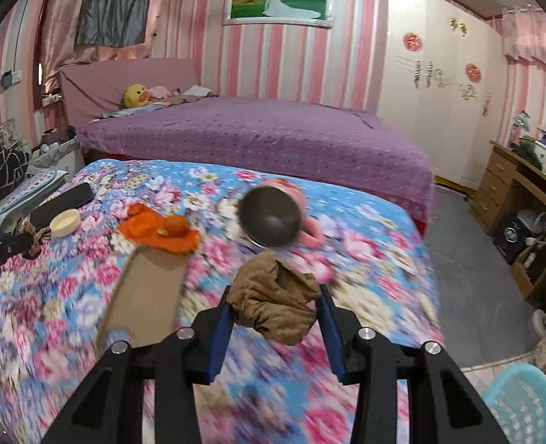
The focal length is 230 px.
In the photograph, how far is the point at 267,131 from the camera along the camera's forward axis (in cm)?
91.3

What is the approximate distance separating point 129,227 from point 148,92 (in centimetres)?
199.0

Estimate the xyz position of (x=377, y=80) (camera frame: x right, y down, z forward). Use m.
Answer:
(1.082, -1.486, 1.899)

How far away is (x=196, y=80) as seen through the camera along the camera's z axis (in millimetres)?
2509

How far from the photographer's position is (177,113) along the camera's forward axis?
1231mm

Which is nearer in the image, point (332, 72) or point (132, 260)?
point (132, 260)

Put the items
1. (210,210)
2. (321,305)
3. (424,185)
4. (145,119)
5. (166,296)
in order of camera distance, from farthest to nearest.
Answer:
(145,119), (424,185), (210,210), (166,296), (321,305)

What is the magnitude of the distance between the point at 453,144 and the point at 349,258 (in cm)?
251.8

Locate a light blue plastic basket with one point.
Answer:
[524,407]

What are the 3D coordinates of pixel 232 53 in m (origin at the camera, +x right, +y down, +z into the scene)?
(-0.507, -2.133, 2.305)

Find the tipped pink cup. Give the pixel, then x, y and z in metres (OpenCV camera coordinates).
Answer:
(274, 218), at (0.002, -0.004, 0.287)

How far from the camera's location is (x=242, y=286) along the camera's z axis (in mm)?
98

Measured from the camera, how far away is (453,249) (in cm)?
111.3

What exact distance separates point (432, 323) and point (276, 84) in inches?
114.34

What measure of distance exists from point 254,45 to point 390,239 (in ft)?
9.664

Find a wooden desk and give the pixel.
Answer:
(517, 194)

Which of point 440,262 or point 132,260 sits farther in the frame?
point 440,262

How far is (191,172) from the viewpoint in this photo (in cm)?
39.8

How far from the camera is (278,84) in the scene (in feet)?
8.066

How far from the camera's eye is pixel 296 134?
0.893 m
